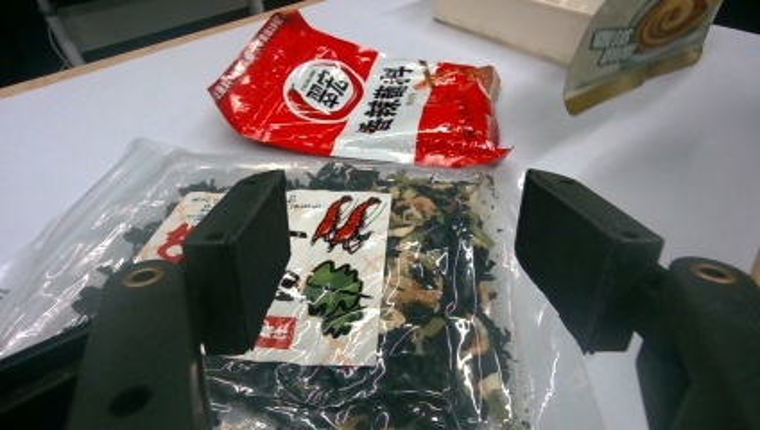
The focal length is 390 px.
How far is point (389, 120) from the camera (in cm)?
28.8
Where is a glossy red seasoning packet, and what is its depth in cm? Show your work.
Location: (312, 94)
Edges: (234, 64), (498, 139)
Apparent size = sqrt((498 - 234)^2 + (139 - 64)^2) = 274 px
Physical size: about 20.9 cm
Distance = focal length * physical size / apparent size = 390 * 20.9 / 274 = 29.7 cm
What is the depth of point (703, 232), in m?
0.228
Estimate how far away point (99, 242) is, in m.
0.202
